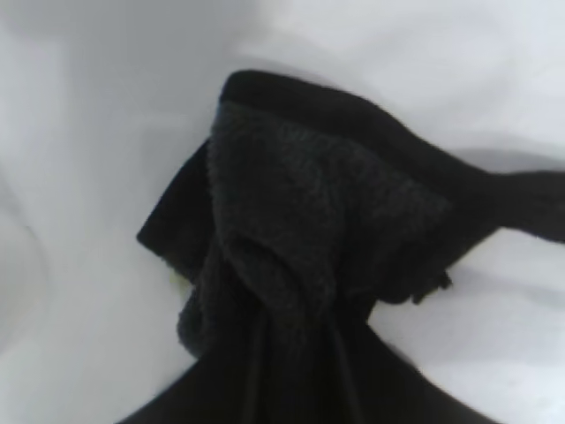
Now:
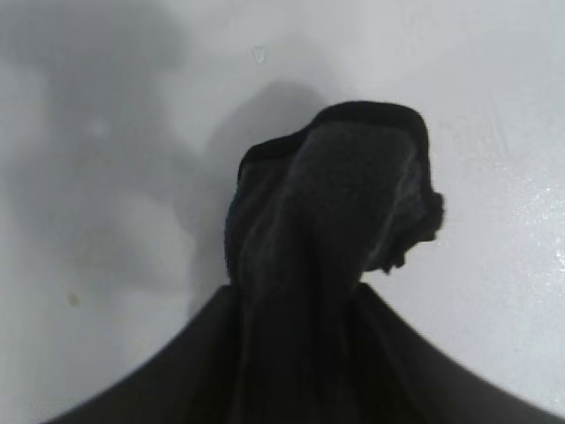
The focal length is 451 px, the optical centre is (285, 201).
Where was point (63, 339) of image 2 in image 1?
[153, 333]
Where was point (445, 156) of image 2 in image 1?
out of view
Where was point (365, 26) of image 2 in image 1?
out of view
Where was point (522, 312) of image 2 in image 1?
out of view
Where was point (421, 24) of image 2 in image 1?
out of view
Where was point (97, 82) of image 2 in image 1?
out of view
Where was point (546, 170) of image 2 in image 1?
out of view
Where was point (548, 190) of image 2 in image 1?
out of view
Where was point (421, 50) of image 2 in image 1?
out of view
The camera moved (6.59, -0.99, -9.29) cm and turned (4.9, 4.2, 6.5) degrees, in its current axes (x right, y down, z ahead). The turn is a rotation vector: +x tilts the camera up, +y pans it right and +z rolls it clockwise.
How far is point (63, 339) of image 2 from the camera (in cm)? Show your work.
Match in image 1: (153, 333)
Lens distortion: small
With the camera's turn undone = (153, 333) rotated by (-4.9, -4.2, -6.5) degrees = (131, 397)
Disparity in x = 131 − 63 = 68 px
Pixels from centre = 131 − 285 = -154 px
Depth = (focal length × move right − pixels from centre × move ahead) ÷ disparity = (451 × 6.59 − (-154) × (-9.29)) ÷ 68 = (2972.09 − 1430.66) ÷ 68 = 1541.43 ÷ 68 = 22.7 cm
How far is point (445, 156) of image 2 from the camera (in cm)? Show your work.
Match in image 1: out of view, so can't triangulate
Estimated depth ≈ 20.1 cm
